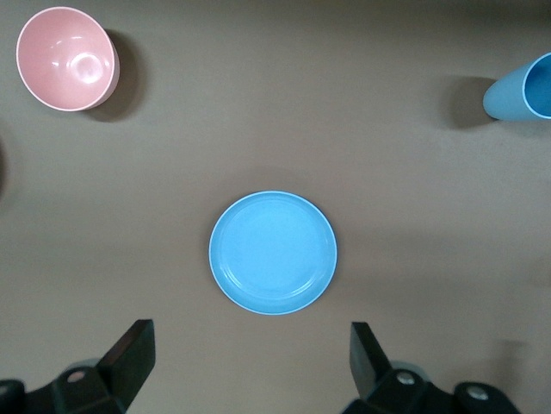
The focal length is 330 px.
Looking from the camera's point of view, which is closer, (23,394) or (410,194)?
(23,394)

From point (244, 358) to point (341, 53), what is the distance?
0.51 m

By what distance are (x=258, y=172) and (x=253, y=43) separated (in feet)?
0.63

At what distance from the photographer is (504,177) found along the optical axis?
51.0 cm

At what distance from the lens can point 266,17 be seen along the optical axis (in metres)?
0.49

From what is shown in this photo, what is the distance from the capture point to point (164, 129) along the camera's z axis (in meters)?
0.52

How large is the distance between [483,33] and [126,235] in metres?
0.63

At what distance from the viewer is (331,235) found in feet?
1.68

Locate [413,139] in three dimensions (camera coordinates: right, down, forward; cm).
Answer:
(20.7, -10.5, 50.6)

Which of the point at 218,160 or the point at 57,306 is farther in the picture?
the point at 57,306

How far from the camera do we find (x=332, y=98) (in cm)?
50.1

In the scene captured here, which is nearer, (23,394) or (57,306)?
(23,394)

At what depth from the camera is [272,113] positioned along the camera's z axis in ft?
1.66

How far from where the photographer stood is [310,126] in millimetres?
508

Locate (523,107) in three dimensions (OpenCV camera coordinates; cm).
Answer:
(30.8, -12.6, 41.2)

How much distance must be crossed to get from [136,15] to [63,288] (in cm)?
45.3

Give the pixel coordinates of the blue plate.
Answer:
(273,254)

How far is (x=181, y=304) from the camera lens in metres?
0.56
